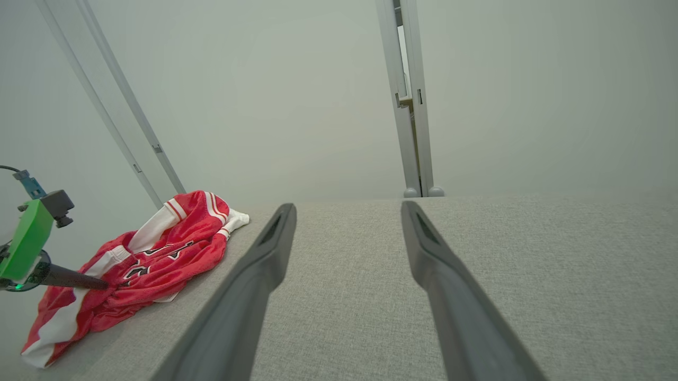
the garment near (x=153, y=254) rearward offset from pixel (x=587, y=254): 0.135 m
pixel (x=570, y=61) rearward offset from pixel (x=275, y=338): 0.239 m
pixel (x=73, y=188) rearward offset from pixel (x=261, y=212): 0.297 m
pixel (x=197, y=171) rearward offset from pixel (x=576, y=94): 0.556 m
